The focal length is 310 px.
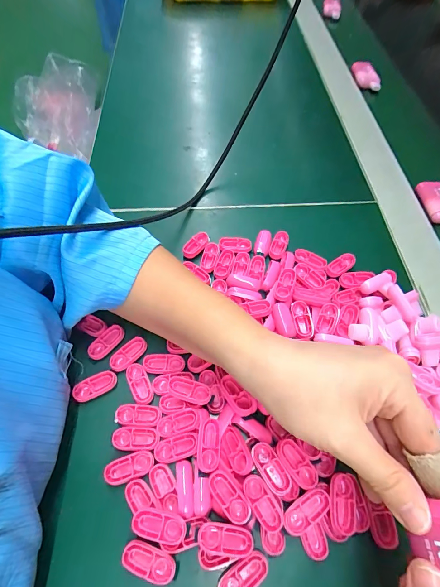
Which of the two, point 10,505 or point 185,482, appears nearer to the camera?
point 10,505

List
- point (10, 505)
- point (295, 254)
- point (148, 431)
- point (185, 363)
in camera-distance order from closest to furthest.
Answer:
1. point (10, 505)
2. point (148, 431)
3. point (185, 363)
4. point (295, 254)

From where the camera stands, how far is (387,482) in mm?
154

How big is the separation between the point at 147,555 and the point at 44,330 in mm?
159

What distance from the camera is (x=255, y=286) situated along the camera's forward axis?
29.8cm

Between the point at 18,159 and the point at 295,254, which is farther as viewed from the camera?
the point at 295,254

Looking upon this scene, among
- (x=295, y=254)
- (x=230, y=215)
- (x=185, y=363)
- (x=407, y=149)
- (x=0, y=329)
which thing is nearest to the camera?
(x=0, y=329)

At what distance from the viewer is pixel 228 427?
9.32 inches

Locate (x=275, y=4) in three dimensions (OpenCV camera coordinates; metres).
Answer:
(0.120, -0.625, 0.680)

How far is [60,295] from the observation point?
0.762 feet

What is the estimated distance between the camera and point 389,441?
0.578 ft

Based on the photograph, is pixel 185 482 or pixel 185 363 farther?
pixel 185 363

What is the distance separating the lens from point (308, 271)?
11.63 inches

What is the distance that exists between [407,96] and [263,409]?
642 mm

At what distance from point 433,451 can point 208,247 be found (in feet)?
0.796

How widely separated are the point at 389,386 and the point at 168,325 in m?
0.138

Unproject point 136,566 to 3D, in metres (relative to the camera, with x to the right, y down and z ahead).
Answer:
(-0.052, 0.171, 0.197)

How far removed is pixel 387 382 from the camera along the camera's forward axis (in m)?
0.157

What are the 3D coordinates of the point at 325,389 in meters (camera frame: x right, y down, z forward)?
(0.054, 0.049, 0.160)

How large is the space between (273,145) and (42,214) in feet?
1.123

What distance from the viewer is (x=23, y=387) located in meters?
0.189

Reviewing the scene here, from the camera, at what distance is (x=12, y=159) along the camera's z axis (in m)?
0.207
